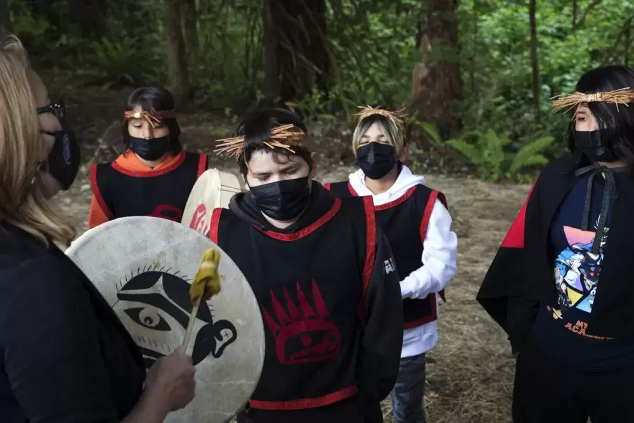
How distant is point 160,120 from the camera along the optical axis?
360 centimetres

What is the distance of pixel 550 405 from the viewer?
7.93 feet

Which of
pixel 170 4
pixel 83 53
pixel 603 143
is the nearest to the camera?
pixel 603 143

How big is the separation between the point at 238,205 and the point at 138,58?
13.3 m

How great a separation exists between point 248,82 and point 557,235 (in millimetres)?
10728

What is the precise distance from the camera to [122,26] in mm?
15812

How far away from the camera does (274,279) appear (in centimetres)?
214

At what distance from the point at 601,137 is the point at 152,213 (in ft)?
7.95

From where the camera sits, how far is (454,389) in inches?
164

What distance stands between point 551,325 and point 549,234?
366 millimetres

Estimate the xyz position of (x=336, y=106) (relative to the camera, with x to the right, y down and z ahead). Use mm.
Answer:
(390, -2045, 11797)

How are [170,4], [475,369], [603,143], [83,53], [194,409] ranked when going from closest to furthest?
[194,409], [603,143], [475,369], [170,4], [83,53]

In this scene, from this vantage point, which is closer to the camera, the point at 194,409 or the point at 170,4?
the point at 194,409

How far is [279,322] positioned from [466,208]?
6.59 m

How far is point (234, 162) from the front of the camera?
997 cm

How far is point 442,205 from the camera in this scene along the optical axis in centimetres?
293

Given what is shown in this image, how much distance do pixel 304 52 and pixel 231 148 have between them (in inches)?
384

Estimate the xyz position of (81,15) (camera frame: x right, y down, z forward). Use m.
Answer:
(-6.06, -5.04, 15.53)

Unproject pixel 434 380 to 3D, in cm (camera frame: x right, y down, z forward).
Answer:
(83, 120, 427)

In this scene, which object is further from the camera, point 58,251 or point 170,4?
point 170,4

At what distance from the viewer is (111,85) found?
45.4 ft

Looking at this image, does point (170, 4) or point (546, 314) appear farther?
point (170, 4)

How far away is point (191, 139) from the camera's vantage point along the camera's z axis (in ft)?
34.6
